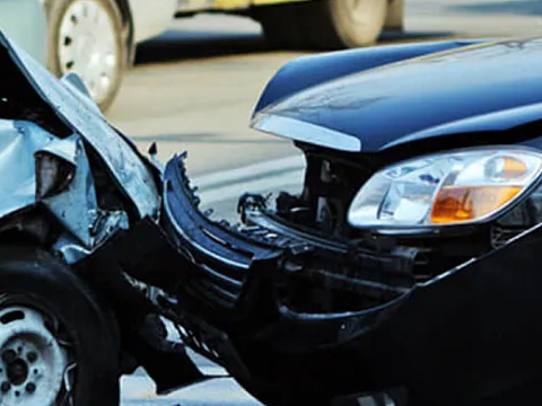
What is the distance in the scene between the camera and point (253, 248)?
1272 cm

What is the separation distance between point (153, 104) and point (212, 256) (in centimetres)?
1747

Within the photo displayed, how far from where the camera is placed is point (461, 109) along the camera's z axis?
12417 mm

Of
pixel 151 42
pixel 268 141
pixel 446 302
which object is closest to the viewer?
pixel 446 302

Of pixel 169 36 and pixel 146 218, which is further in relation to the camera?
pixel 169 36

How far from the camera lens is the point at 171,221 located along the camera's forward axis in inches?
514

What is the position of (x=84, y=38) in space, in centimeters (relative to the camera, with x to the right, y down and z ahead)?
(-108, -95, 2855)

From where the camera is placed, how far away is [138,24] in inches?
1177

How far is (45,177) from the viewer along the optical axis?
12971 millimetres

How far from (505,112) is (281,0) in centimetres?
2198

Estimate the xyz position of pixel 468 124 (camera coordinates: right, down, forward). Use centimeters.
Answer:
(49, -19, 1220)

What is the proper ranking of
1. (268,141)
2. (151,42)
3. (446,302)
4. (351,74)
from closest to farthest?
(446,302)
(351,74)
(268,141)
(151,42)

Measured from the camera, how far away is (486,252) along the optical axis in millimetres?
11875

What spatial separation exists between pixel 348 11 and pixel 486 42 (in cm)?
2181

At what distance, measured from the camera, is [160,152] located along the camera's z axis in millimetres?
25484

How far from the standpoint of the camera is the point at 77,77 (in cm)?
1500

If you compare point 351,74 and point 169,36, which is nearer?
point 351,74

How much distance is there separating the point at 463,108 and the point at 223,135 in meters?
14.6

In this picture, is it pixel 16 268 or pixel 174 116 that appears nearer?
pixel 16 268

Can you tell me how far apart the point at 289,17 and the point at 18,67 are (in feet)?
77.3

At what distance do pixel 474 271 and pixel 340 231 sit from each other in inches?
42.1

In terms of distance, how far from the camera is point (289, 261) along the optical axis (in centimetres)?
1237

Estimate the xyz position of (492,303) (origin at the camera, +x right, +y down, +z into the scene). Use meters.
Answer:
(0.53, 0.24, 11.77)
